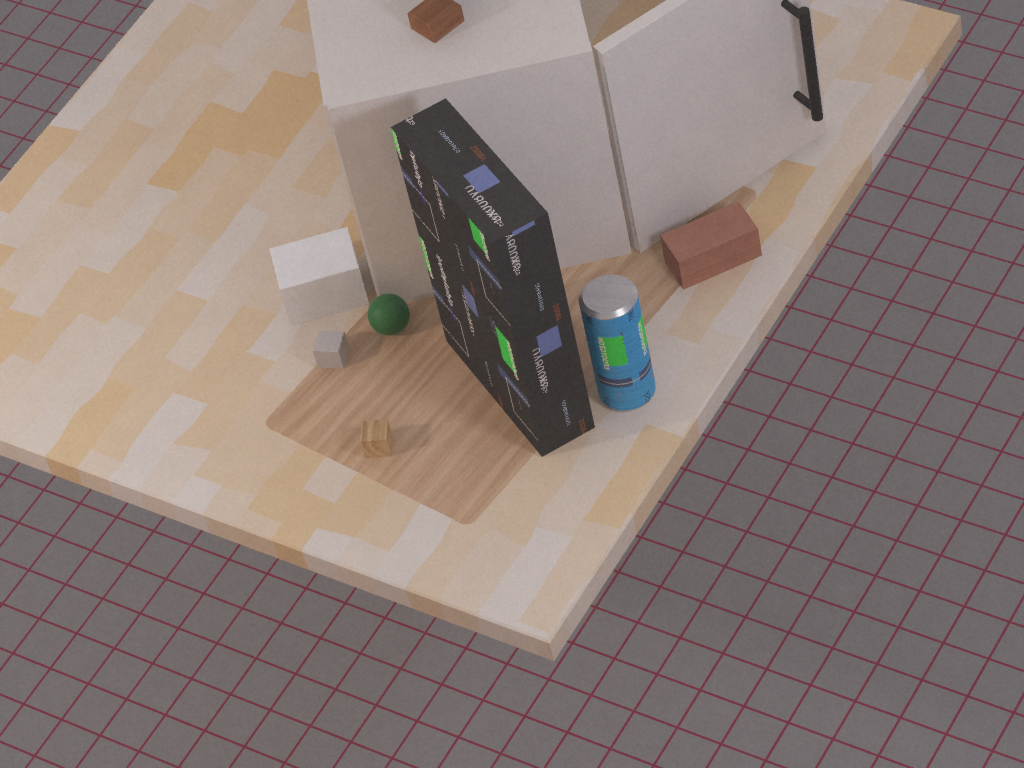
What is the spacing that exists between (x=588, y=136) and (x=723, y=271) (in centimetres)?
19.5

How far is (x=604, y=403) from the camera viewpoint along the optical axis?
3088mm

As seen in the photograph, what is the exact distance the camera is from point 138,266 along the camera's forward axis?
3.307 meters

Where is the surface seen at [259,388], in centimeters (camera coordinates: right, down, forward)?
(-23.7, 0.4, 317.6)

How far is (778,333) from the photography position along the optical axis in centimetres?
400.3

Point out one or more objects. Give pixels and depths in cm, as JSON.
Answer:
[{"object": "can", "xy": [617, 342], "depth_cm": 301.0}, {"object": "box", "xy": [494, 275], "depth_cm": 289.5}]

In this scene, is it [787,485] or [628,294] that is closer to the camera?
[628,294]

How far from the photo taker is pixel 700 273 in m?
3.166

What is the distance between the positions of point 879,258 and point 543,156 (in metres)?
1.039

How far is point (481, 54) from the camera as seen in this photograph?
119.55 inches

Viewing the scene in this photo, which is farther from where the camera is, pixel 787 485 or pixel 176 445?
pixel 787 485

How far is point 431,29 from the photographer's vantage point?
3041mm

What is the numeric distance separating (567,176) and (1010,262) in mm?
1043

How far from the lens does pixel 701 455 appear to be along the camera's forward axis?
3.899 metres

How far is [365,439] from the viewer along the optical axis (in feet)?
10.108

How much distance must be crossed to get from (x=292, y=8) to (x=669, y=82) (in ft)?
1.898

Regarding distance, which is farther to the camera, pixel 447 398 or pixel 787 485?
pixel 787 485

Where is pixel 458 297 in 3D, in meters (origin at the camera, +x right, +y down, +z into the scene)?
(-0.048, -0.078, 3.049)
